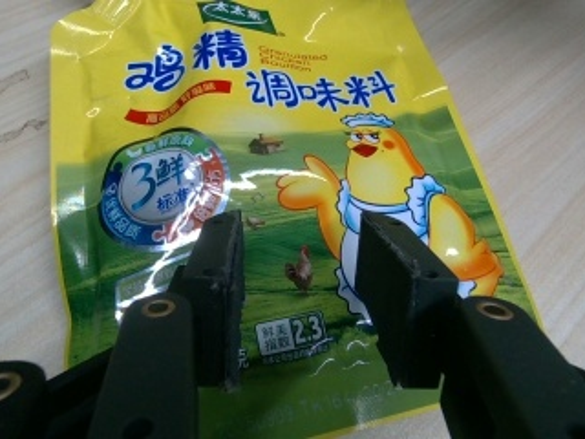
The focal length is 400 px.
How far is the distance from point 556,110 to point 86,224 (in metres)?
0.21

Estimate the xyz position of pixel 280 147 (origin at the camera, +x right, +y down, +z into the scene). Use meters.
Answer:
(-0.004, -0.024, 0.131)

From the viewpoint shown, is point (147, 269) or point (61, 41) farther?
point (61, 41)

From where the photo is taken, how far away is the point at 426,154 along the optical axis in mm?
148

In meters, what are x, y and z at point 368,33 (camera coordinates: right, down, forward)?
(0.034, -0.084, 0.180)

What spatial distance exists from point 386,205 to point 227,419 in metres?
0.08

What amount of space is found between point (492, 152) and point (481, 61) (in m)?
0.06

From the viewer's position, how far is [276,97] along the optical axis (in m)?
0.14

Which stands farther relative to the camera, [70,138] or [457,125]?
[457,125]

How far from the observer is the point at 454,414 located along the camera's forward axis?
7.1cm

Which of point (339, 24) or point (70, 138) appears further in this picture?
point (339, 24)

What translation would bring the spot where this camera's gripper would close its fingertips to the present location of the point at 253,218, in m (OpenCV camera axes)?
(-0.015, -0.007, 0.005)

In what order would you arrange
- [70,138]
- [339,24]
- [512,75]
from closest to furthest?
[70,138] → [339,24] → [512,75]

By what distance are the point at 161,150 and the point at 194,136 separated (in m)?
0.01

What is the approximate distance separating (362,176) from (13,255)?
12.0 cm

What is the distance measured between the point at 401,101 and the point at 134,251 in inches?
4.53

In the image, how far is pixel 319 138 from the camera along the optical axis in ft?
0.45

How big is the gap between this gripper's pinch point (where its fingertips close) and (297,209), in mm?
13

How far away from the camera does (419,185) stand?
13.6 centimetres

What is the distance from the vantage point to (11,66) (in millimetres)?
158

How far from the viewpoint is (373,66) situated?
168 mm

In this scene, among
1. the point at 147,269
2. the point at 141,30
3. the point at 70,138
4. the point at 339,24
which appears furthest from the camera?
the point at 339,24

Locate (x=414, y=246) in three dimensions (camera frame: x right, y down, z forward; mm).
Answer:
(25, 5, 83)

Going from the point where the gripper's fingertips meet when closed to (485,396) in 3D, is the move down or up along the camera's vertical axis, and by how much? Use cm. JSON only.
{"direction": "down", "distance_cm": 1.8}

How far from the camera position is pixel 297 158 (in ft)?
0.43

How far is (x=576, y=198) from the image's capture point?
6.83 inches

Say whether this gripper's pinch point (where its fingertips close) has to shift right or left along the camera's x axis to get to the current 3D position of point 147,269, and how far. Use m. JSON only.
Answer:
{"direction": "left", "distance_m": 0.041}
